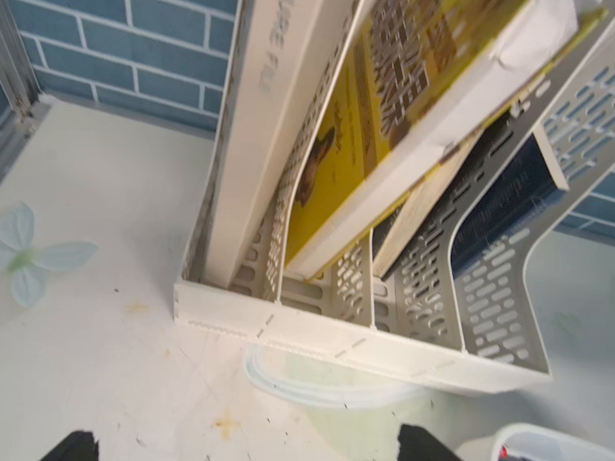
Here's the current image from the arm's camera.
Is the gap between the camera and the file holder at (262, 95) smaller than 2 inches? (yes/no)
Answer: No
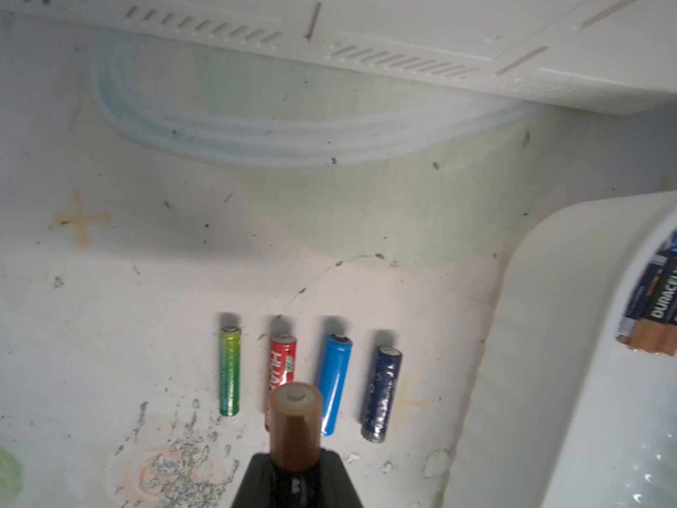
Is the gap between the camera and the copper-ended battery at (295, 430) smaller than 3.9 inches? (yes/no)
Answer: Yes
